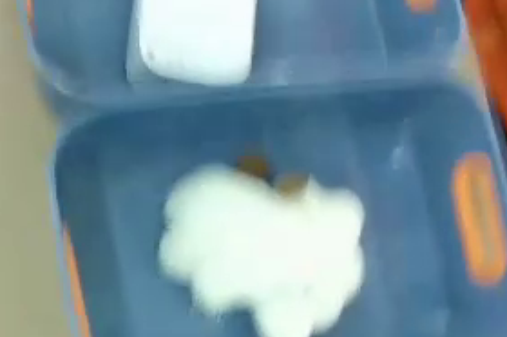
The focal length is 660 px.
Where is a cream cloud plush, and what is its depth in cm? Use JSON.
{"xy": [277, 256], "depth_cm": 37.0}
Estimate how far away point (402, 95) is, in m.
0.40
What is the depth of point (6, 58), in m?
0.41
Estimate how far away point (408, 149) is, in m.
0.46
